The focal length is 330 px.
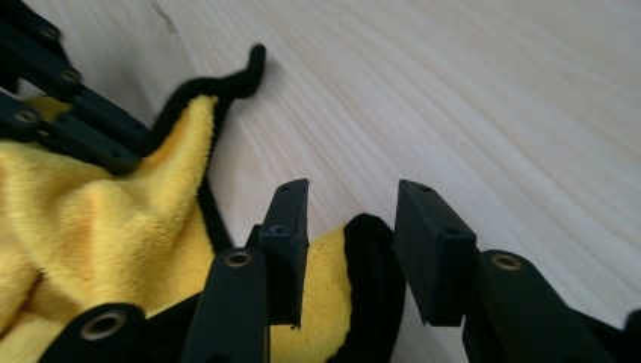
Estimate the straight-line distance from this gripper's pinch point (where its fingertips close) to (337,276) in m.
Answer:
0.04

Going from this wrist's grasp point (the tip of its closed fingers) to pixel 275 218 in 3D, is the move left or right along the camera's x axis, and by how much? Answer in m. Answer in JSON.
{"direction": "left", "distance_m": 0.019}

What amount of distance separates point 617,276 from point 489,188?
0.06 meters

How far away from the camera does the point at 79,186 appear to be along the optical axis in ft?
0.49

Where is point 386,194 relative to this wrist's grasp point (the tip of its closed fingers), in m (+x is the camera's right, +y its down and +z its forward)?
(0.023, 0.000, 0.045)

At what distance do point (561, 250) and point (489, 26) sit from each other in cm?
13.4

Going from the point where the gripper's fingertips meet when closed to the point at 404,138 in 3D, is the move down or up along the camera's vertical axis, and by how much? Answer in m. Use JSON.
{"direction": "up", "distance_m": 0.029}

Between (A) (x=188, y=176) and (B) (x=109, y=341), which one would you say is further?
(A) (x=188, y=176)

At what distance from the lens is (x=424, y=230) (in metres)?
0.08

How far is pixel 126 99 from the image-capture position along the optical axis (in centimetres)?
20.8

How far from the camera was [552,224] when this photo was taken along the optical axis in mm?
141

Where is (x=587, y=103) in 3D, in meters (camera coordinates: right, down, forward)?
(0.134, -0.039, 0.164)

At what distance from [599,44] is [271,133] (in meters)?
0.19

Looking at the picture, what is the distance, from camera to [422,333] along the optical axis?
0.13 m

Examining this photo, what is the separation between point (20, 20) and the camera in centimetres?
15.2

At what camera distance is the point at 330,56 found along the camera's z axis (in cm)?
20.0

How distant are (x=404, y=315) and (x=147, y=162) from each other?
0.14 m

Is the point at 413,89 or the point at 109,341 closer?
the point at 109,341

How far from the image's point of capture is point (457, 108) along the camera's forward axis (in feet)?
0.57

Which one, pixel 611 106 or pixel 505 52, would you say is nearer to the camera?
pixel 611 106

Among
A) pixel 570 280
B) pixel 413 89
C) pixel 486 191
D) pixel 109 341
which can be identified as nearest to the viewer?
pixel 109 341

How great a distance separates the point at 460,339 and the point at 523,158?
0.09 metres

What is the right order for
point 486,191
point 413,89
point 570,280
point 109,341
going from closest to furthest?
point 109,341, point 570,280, point 486,191, point 413,89

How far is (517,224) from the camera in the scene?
14.3cm

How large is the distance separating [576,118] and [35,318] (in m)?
0.26

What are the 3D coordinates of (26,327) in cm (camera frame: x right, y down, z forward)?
(-11.7, 5.8, 13.0)

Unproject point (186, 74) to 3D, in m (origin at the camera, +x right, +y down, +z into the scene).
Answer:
(-0.085, -0.068, 0.210)
